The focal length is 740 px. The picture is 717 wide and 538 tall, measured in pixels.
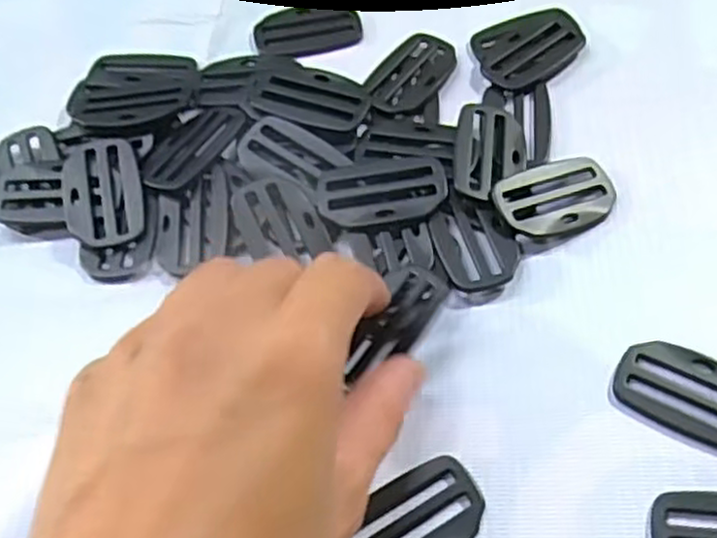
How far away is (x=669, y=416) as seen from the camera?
0.726ft

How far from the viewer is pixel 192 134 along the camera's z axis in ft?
0.967

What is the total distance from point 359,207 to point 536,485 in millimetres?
112

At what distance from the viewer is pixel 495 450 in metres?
0.222

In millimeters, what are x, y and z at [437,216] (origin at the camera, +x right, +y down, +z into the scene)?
(28, -19, 264)

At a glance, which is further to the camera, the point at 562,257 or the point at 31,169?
the point at 31,169

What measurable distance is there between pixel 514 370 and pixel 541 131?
0.339 feet

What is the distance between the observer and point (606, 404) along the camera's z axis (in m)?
0.225

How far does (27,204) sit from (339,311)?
0.165 m

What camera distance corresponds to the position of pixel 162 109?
0.982 ft

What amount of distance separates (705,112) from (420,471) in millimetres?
183

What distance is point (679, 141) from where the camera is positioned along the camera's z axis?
0.920 ft

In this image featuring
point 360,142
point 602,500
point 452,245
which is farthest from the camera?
point 360,142

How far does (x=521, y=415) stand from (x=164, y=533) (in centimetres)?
12.0

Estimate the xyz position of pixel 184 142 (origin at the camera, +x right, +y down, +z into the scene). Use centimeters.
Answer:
(-6.7, -4.9, 29.3)

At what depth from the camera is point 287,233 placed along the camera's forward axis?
0.877 feet

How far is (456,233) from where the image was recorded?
0.859 feet

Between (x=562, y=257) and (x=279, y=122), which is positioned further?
(x=279, y=122)

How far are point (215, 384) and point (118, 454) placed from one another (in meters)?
0.024

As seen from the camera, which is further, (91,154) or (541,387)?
(91,154)

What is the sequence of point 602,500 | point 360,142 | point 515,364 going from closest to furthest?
point 602,500 → point 515,364 → point 360,142

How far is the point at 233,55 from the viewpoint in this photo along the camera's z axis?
1.066ft

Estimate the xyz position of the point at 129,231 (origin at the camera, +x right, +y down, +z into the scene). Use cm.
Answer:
(-8.3, -1.4, 27.6)
